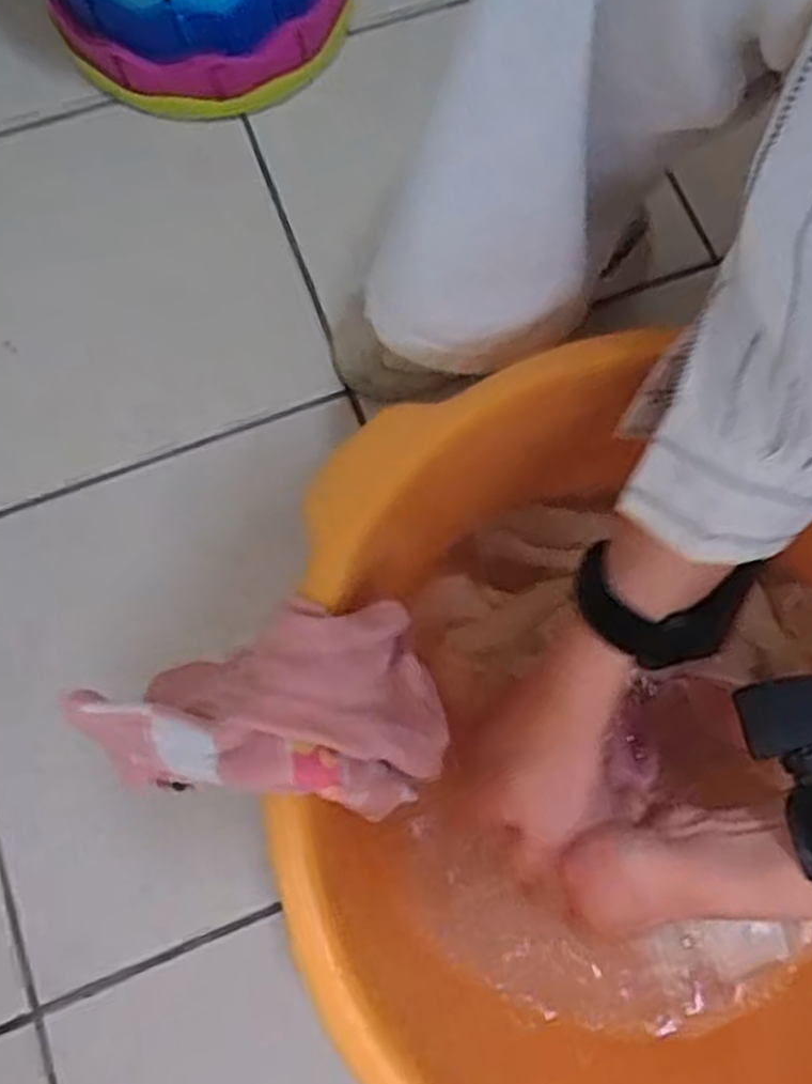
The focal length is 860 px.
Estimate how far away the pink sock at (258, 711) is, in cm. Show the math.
Edges: (91, 738), (408, 615)
True size ≈ 14.8 cm
Size in the image = √((408 − 91)² + (738 − 615)²) = 340 px
Depth = focal length × true size / size in the image = 860 × 14.8 / 340 = 37.4 cm
